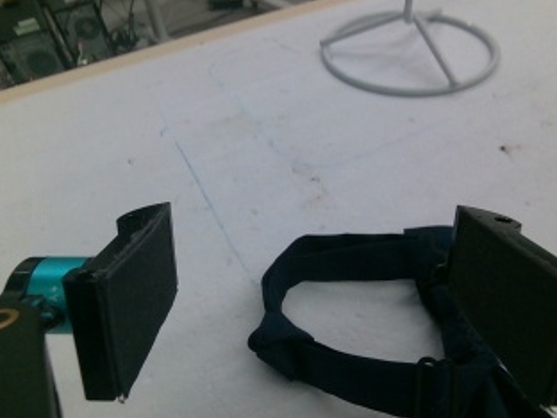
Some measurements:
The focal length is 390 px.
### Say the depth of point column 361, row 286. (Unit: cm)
It's about 17.5 cm away.

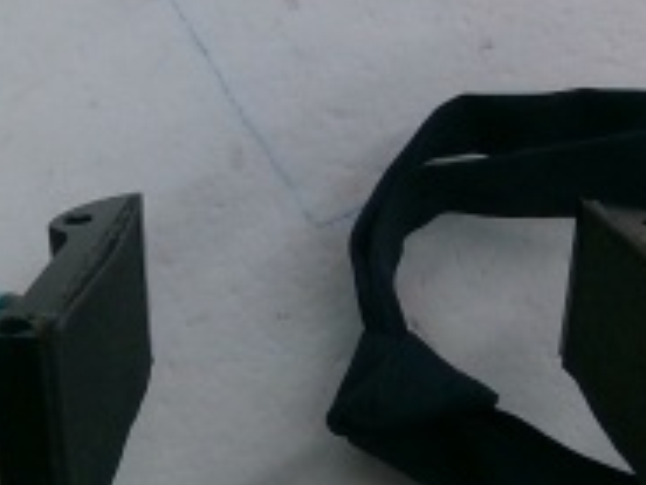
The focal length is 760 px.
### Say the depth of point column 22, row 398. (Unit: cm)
It's about 6.8 cm away.

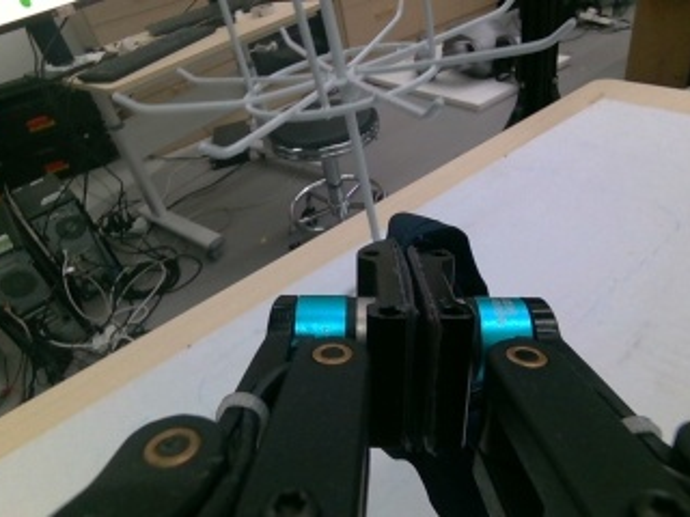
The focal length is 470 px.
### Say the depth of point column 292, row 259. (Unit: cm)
It's about 49.3 cm away.

